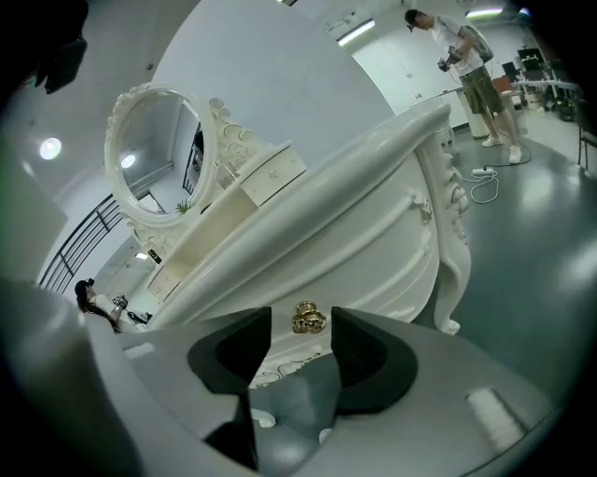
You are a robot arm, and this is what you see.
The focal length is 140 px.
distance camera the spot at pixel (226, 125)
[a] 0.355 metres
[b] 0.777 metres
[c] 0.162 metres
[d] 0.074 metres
a

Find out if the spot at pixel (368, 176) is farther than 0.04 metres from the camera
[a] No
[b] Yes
b

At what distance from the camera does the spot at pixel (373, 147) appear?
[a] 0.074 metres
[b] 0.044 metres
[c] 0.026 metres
a

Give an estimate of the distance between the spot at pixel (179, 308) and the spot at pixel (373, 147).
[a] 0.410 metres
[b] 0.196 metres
b

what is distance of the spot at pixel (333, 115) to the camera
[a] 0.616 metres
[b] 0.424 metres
b

